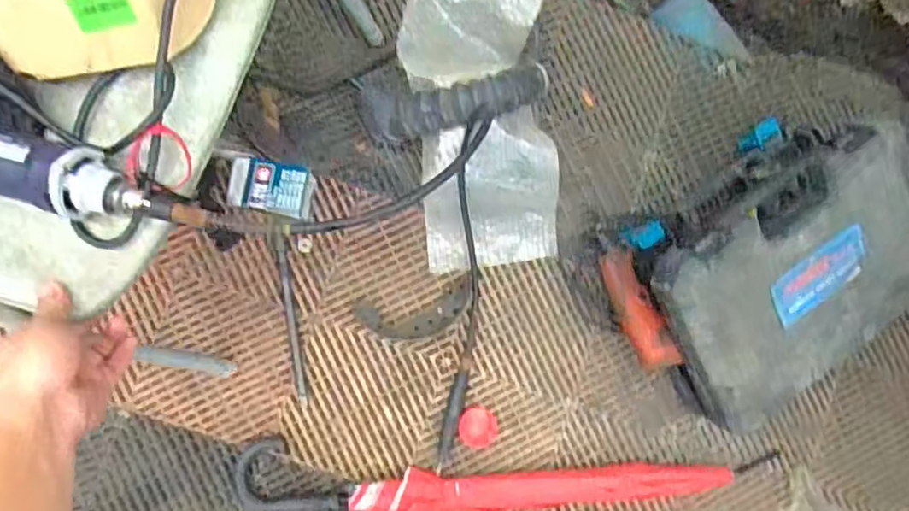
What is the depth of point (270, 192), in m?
0.843
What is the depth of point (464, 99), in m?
0.785
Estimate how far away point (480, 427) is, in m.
0.917
